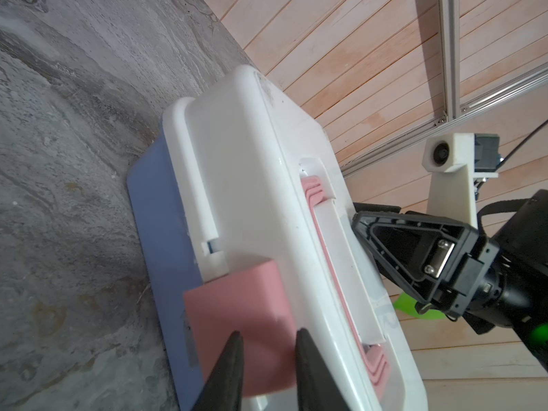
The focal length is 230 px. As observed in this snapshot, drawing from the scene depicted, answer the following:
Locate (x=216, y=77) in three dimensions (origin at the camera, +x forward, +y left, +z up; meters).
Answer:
(0.359, 0.089, 0.183)

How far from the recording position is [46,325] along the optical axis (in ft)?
0.382

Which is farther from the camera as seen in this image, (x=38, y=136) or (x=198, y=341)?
(x=38, y=136)

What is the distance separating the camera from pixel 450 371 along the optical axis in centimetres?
58.1

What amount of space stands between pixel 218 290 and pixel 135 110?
0.192 m

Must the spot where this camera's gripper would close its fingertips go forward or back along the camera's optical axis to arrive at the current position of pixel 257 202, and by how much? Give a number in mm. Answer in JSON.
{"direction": "forward", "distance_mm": 21}

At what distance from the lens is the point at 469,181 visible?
201 millimetres

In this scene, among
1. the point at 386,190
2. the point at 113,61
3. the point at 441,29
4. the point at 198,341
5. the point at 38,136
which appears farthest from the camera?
the point at 386,190

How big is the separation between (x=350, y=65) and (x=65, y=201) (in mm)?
654

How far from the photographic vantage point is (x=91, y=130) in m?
0.173

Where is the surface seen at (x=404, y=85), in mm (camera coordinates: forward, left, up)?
(672, -371, 319)

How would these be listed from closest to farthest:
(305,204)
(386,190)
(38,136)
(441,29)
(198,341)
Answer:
(198,341) < (305,204) < (38,136) < (441,29) < (386,190)

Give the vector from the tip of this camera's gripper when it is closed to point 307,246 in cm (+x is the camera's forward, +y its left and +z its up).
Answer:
(1.4, -1.8, 3.5)

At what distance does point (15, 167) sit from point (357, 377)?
0.208m

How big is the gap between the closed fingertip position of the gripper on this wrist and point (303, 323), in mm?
19

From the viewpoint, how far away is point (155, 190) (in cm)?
15.7

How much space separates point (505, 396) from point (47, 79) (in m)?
0.913

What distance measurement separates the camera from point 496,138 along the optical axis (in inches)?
8.02

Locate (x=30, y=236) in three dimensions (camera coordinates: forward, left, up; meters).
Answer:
(0.124, 0.135, -0.016)

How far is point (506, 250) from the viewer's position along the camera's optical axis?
217 millimetres

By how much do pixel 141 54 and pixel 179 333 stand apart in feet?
0.850

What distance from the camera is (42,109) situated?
0.497 ft

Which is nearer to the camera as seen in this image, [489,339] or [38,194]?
[38,194]

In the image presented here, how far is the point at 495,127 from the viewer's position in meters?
0.689

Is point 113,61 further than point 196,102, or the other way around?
point 113,61

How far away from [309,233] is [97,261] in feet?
0.449

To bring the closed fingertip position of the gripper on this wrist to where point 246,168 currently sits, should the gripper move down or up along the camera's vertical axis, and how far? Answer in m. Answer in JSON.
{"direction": "up", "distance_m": 0.070}
